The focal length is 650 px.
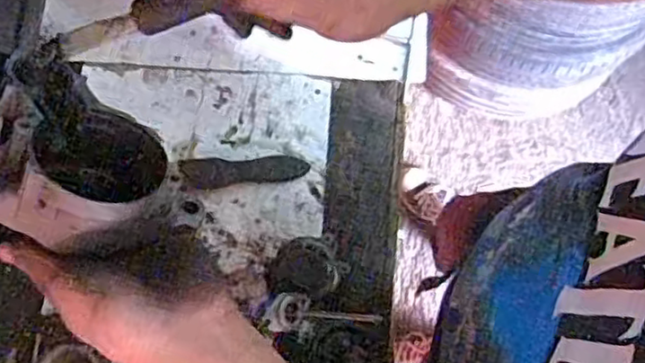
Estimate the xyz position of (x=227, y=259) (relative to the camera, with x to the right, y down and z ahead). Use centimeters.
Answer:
(-12.5, 10.3, 86.0)

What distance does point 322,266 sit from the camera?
2.686ft

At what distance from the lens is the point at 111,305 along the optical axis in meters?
0.330

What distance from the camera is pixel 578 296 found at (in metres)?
0.345

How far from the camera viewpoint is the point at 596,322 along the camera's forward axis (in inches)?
12.53

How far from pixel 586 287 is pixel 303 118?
613 mm

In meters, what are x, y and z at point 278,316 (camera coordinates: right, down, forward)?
(-0.051, 0.156, 0.754)

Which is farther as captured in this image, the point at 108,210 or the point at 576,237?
the point at 576,237

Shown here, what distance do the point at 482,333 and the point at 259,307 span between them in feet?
1.229

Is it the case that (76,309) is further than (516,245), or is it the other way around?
(516,245)

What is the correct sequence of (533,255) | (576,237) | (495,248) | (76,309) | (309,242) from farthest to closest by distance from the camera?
1. (309,242)
2. (495,248)
3. (533,255)
4. (576,237)
5. (76,309)

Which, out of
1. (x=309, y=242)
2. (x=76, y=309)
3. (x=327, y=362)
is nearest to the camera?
(x=76, y=309)

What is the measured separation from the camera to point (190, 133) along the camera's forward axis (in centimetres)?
90.4

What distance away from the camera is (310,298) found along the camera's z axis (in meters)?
0.785

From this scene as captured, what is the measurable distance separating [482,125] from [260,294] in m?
0.984

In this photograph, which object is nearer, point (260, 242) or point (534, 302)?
point (534, 302)

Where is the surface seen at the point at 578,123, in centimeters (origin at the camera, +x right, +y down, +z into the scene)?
(62.7, -14.2, 159.8)

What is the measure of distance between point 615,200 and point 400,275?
46.50 inches

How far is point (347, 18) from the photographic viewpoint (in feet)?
1.010

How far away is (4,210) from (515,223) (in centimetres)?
35.4

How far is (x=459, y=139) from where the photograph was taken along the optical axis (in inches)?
62.67

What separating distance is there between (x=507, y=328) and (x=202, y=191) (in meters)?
0.557

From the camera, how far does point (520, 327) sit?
1.282 feet
